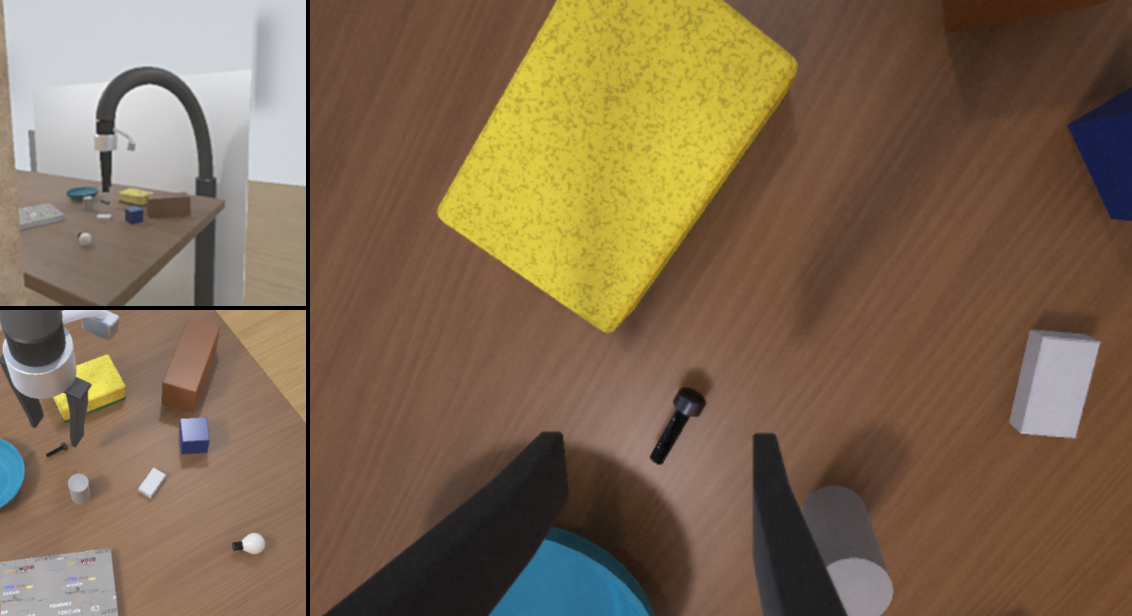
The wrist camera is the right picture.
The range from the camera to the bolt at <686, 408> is 0.179m.
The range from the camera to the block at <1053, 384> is 0.170m.
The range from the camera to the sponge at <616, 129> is 0.136m.
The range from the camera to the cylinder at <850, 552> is 0.160m.
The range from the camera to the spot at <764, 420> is 0.191m.
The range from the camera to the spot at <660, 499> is 0.202m.
